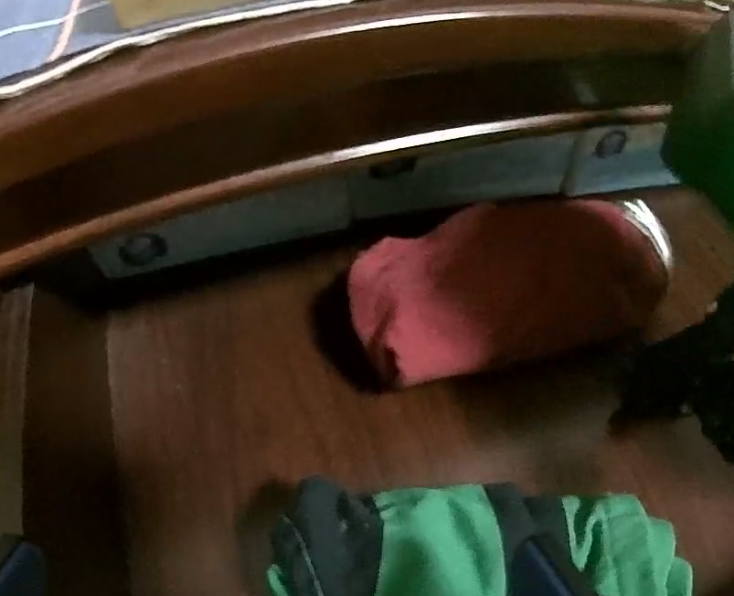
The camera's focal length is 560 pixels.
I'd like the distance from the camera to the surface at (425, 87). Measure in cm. 16.6cm
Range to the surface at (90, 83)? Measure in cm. 12.6cm
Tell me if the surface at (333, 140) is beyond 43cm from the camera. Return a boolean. false
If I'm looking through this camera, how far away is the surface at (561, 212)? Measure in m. 0.247m
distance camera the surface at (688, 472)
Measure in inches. 8.2in
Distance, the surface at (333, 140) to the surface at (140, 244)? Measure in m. 0.136m
